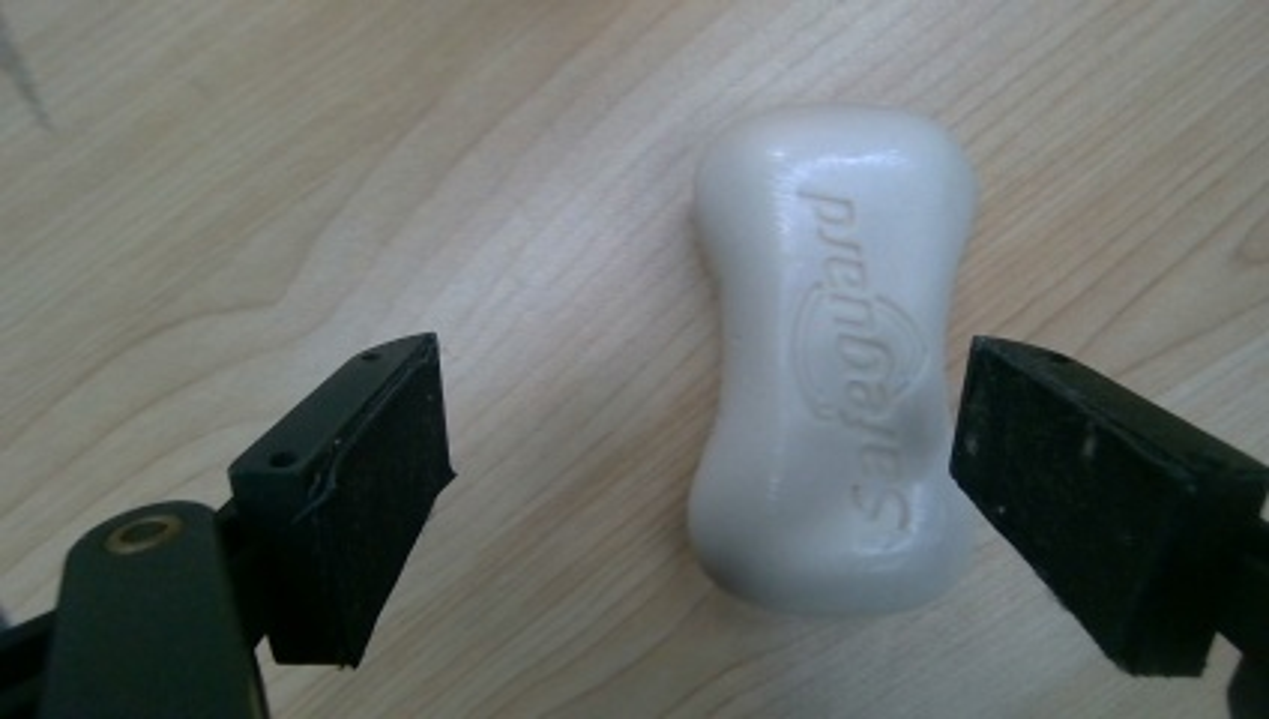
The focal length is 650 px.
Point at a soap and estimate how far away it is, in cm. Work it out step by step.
Location: (830, 358)
Edge pixels: (826, 613), (834, 106)
Size in the image = √((834 − 826)² + (613 − 106)²) = 507 px
Actual size ≈ 8.7 cm
Depth = focal length × actual size / size in the image = 650 × 8.7 / 507 = 11.2 cm
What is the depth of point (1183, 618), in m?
0.063
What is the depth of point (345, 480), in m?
0.069
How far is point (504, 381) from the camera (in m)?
0.140
